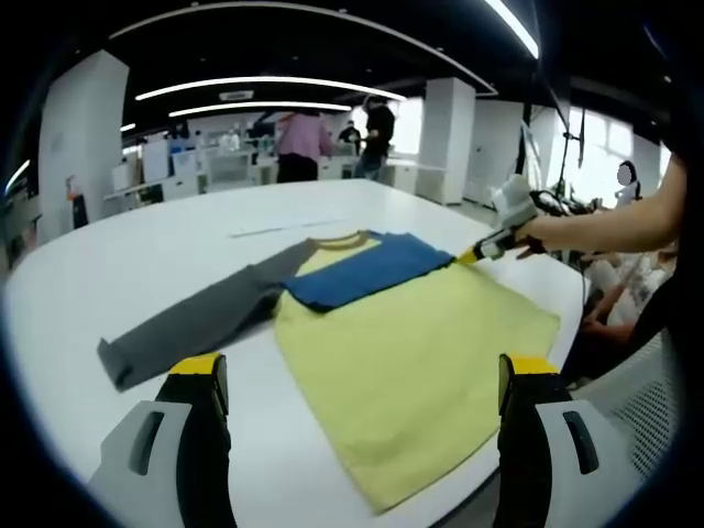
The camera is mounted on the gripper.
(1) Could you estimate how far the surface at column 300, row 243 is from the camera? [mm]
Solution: About 445 mm.
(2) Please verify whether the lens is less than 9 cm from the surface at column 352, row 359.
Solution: Nope.
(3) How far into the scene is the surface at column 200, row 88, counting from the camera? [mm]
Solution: About 3405 mm.
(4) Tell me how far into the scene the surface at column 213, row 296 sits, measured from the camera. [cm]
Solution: About 28.4 cm.
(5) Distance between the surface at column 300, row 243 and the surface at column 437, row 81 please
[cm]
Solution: About 497.6 cm.
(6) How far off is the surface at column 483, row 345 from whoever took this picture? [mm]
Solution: About 244 mm.
